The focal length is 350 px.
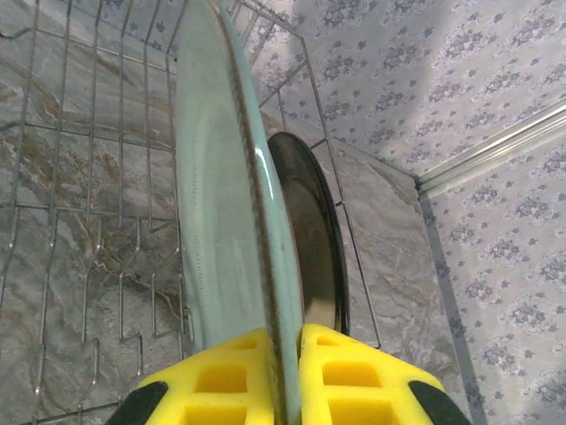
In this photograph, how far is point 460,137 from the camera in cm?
65.8

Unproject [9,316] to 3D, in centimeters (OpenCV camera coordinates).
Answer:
(-20.0, 7.5, 24.8)

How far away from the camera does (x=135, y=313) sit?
30.0 cm

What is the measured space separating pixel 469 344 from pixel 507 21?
53.0 cm

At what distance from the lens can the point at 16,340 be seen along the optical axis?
246mm

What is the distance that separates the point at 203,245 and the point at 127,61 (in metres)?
0.319

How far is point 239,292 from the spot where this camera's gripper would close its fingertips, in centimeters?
7.7

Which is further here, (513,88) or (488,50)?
(513,88)

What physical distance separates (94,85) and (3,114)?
87 mm

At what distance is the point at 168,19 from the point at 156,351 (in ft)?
1.263

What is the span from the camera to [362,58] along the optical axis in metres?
0.490

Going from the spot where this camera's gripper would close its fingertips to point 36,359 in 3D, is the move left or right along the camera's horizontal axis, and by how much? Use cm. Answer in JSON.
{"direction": "left", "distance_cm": 18.1}

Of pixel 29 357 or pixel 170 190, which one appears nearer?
pixel 29 357

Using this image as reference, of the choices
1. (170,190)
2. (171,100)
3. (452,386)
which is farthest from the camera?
(452,386)

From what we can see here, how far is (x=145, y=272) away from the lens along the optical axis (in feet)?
1.048

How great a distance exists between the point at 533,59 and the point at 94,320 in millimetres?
652

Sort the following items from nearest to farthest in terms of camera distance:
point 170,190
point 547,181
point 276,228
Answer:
point 276,228 → point 170,190 → point 547,181

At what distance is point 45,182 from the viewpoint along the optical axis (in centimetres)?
29.8

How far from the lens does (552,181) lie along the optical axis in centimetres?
58.9

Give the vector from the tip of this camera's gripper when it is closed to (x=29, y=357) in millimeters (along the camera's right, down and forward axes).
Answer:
(-184, 68, 153)

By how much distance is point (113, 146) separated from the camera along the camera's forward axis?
35.0cm

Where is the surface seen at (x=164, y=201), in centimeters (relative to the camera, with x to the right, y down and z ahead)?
(-12.4, -1.2, 36.0)

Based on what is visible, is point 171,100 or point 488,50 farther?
point 488,50

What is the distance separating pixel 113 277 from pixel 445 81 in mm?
532

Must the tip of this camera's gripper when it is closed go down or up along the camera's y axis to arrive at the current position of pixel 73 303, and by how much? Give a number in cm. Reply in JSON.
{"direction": "down", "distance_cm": 3.7}

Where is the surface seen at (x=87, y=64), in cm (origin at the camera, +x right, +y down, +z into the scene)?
(-21.2, -16.1, 37.0)

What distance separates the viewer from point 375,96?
0.554 meters
